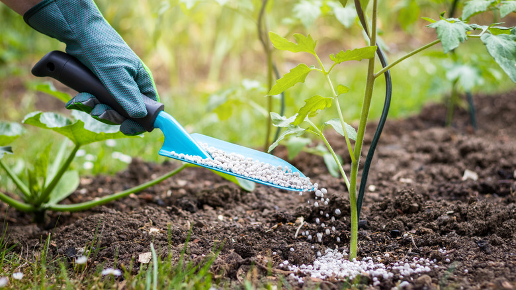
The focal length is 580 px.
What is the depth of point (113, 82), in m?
0.640
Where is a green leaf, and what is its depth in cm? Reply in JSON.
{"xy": [76, 127], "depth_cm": 69.7}
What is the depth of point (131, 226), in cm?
69.4
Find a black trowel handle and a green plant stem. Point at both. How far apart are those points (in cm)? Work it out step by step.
Black trowel handle: pixel (90, 85), depth ≈ 64.6 cm
Green plant stem: pixel (115, 195), depth ≈ 73.7 cm
Offset in the image plane ≈ 13.1 cm
Depth offset = 73.7 − 64.6 = 9.1 cm
Straight-line distance = √(offset in the image plane² + depth offset²) = √(13.1² + 9.1²) = 16.0 cm
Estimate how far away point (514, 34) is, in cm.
56.2
